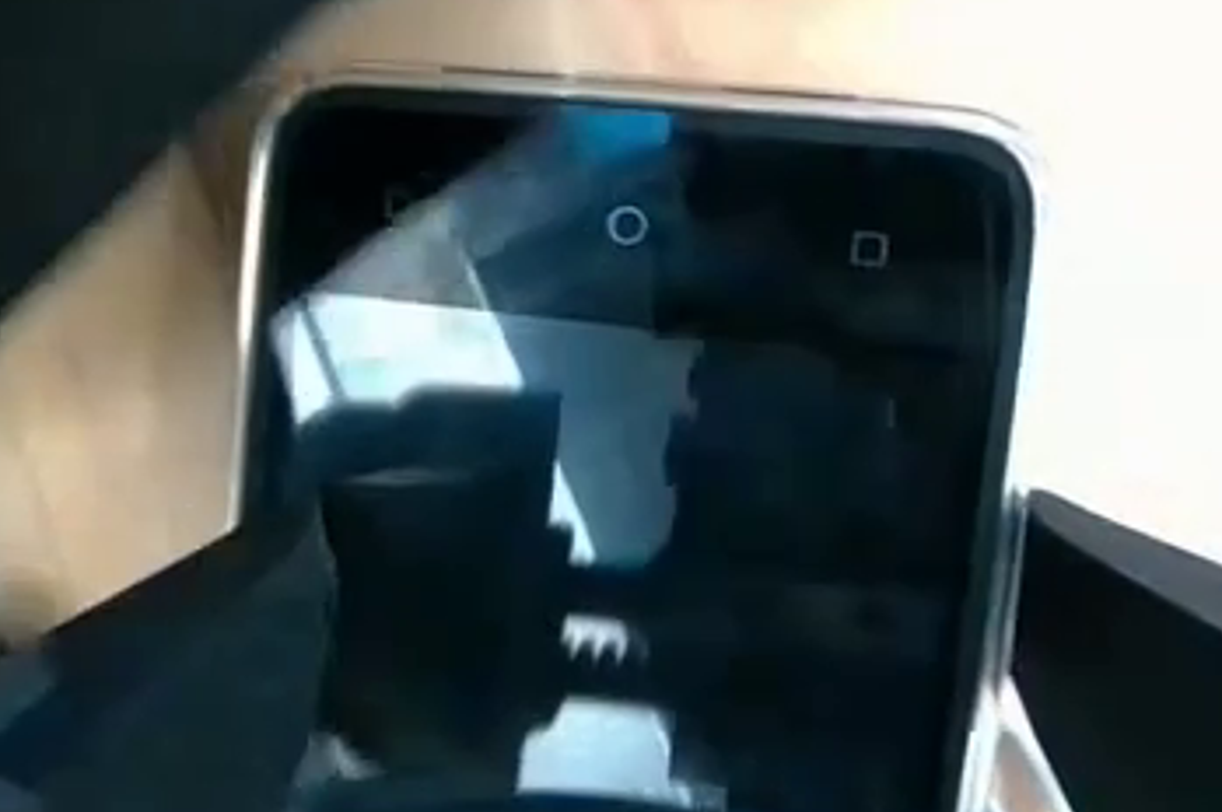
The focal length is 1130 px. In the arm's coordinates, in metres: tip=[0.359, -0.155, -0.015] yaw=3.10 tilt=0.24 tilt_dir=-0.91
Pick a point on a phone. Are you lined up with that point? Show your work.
Phone: at (632, 481)
Spot straight below the gripper: (673, 550)
Error right in the image ≈ -0.003 m
Error up in the image ≈ 0.008 m
Image right, in the arm's axes = (cos(yaw), sin(yaw)) = (cos(3.10), sin(3.10)) = (-0.999, 0.042)
Image up, in the arm's axes = (-sin(yaw), cos(yaw)) = (-0.042, -0.999)
Move = error right × image right + error up × image up = -0.003 × (-0.999, 0.042) + 0.008 × (-0.042, -0.999) = (0.003, -0.008) m
New position = tip + move = (0.359, -0.155) + (0.003, -0.008) = (0.362, -0.163) m
Length of the move = √(0.003² + (-0.008)²) = 0.009 m
Lined up (within 0.02 m)? 0.009 < 0.02, so yes
